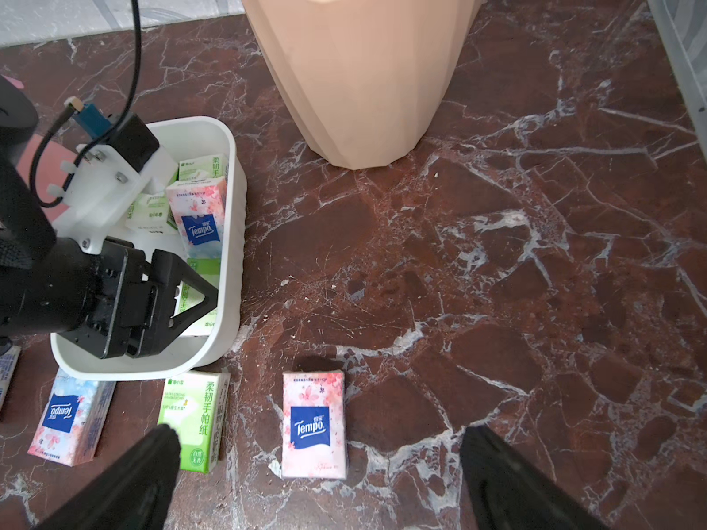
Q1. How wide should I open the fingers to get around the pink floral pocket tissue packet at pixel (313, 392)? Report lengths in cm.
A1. ~5.1 cm.

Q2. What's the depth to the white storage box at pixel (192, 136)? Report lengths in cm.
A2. ~33.2 cm.

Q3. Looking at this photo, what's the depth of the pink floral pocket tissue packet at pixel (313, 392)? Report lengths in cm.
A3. ~25.1 cm.

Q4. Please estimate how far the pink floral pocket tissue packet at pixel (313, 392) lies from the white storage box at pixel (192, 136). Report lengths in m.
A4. ~0.282 m.

